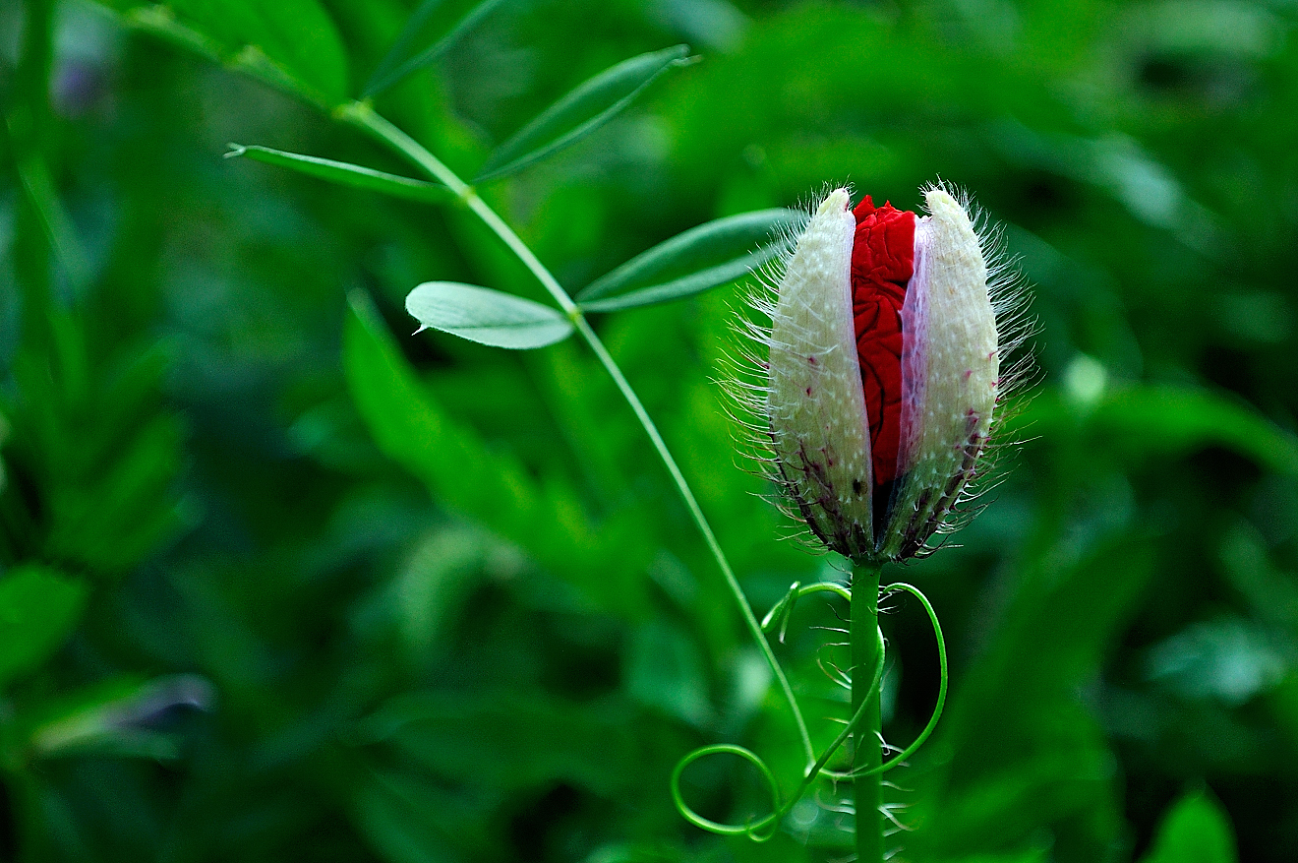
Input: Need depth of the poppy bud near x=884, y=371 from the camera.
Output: Approximately 8.6 cm
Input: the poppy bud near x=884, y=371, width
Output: Approximately 1.2 cm
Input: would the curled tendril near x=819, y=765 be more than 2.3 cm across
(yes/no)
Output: No
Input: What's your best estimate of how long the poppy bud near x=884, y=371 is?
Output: Approximately 2.0 cm
